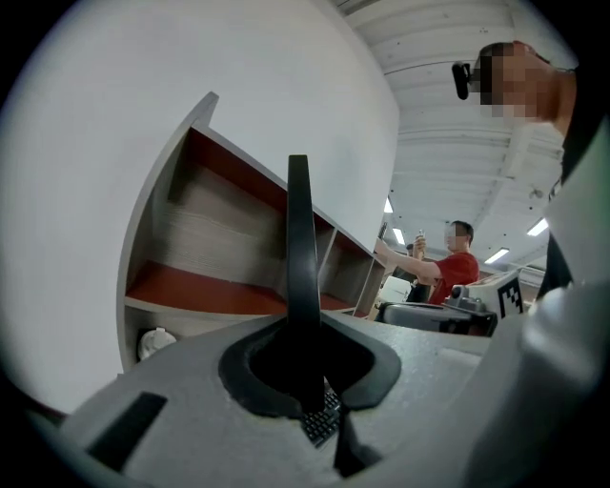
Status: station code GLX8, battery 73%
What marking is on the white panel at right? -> A black and white square pattern
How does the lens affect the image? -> Fisheye distortion with dark corners
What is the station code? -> GLX8
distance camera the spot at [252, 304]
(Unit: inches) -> Depth: 9.6 inches.
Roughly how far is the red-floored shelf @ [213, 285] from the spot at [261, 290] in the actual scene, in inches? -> roughly 4.6 inches
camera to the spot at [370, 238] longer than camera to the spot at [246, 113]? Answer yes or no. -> yes
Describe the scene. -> A fisheye wrist view looks over grey and black gripper parts toward a shelving unit against a white wall. On the right, one person is close to the camera and another in a red top stands further back with arms raised. The room has a white ceiling with bright rectangular lights.
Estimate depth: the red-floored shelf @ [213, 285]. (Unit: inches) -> The camera is 9.6 inches from the red-floored shelf @ [213, 285].
